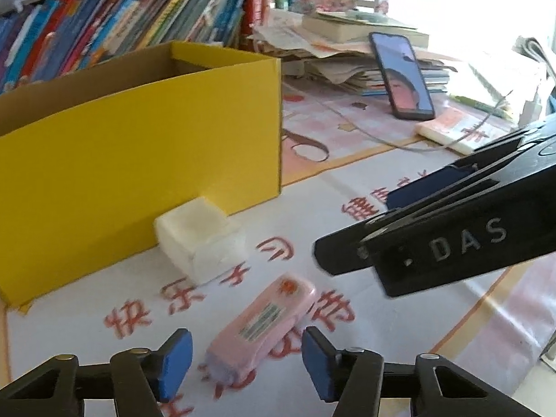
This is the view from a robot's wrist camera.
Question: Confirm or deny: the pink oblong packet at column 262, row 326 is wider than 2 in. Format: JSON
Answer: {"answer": false}

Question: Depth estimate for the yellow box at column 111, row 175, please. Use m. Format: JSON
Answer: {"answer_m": 0.194}

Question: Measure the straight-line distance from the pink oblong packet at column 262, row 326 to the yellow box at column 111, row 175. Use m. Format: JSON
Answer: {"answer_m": 0.127}

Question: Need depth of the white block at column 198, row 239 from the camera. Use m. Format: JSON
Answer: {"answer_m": 0.208}

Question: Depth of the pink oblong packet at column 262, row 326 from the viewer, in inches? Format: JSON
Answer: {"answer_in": 6.8}

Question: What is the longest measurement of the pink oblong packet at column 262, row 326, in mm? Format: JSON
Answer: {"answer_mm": 75}

